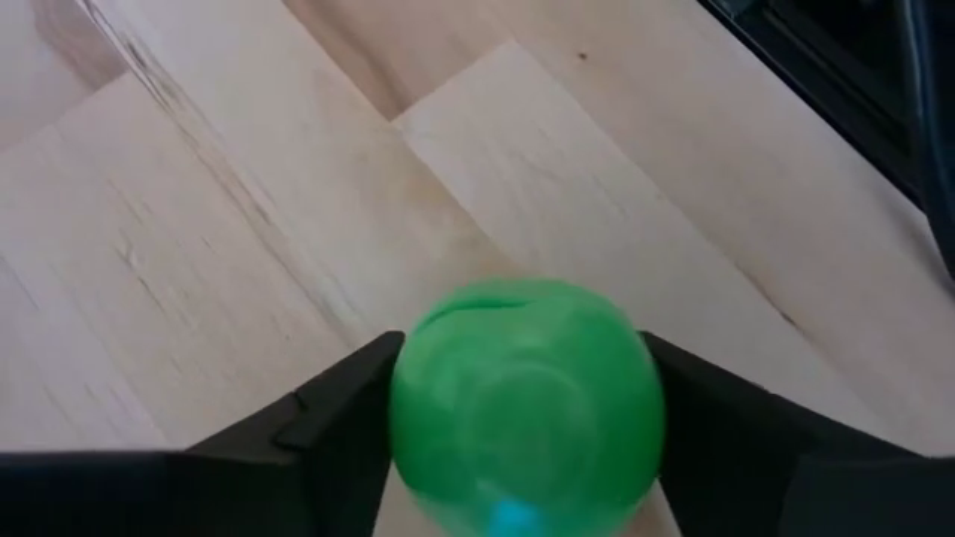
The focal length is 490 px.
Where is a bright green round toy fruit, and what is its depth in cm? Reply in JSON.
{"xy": [528, 394], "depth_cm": 7.0}
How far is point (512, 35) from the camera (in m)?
0.13
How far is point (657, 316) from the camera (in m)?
0.11
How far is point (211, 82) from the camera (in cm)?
12.0
